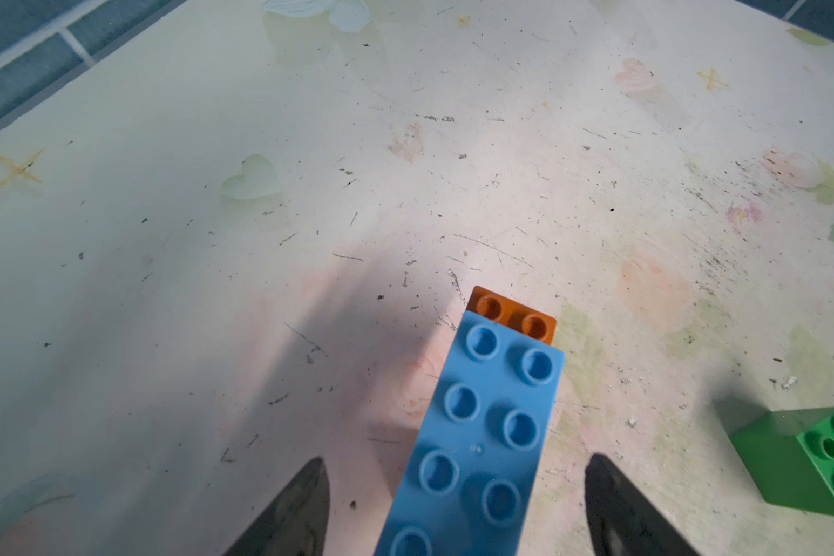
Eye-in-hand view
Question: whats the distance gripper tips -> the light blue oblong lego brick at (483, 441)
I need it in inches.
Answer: 0.5

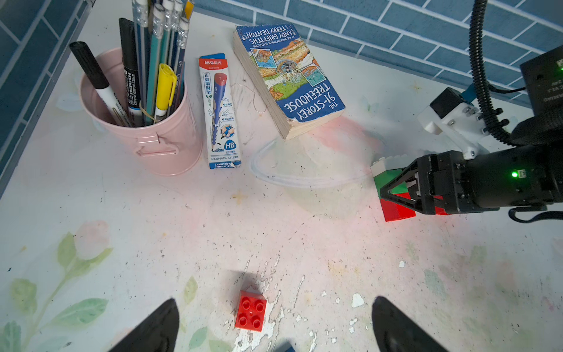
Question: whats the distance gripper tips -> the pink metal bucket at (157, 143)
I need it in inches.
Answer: 7.5

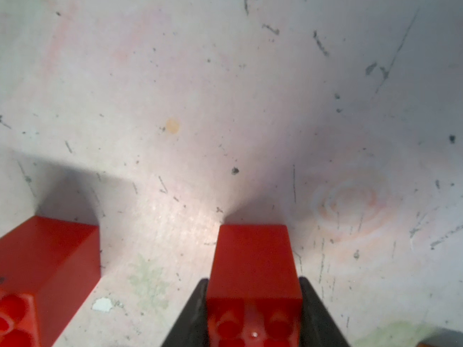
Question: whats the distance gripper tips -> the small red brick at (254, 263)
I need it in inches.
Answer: 0.4

